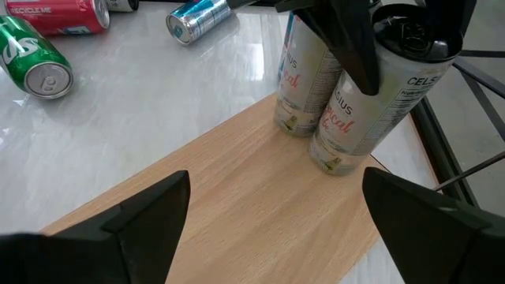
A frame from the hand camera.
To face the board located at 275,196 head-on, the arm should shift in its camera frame down.
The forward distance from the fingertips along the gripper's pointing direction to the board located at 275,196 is 4.8 in.
